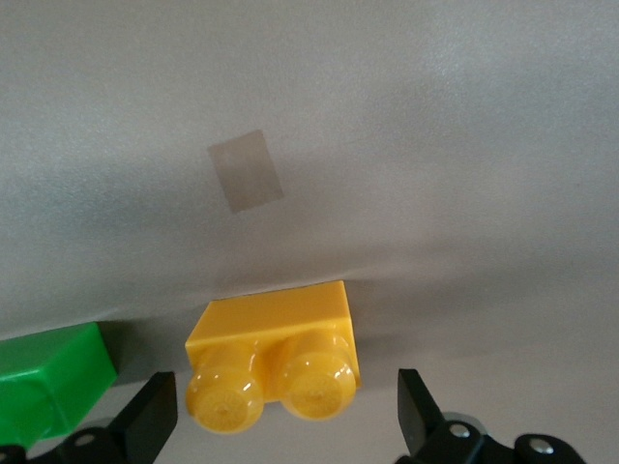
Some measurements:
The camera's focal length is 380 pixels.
[request] up or down in the picture so the gripper points at the green brick
[reply] up
[request] up or down in the picture so the gripper points at the yellow block
[reply] up
[request] In this picture, the green brick is left of the gripper or right?
[reply] left
[request] For the yellow block, what's the left/right correction for the gripper? (Unit: inches)
[reply] left by 0.3 in
